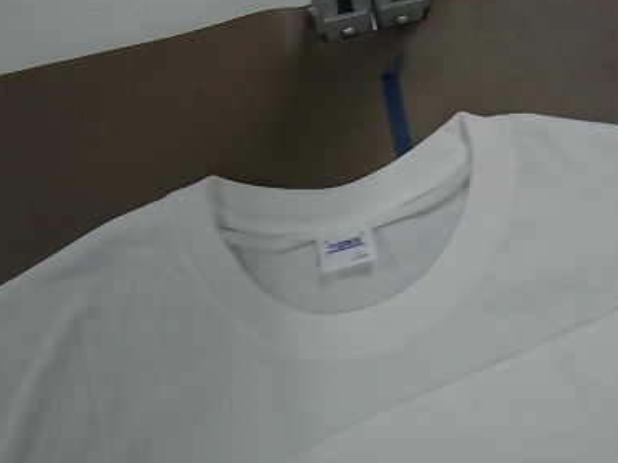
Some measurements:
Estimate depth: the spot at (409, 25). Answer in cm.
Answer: Around 47.5 cm.
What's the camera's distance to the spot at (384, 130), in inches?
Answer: Around 18.0 in.
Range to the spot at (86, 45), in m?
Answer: Around 0.621 m.
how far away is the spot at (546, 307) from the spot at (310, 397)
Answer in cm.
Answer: Around 14.1 cm.
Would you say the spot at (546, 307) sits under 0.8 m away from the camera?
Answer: Yes.
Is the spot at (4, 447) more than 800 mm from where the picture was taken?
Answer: No.
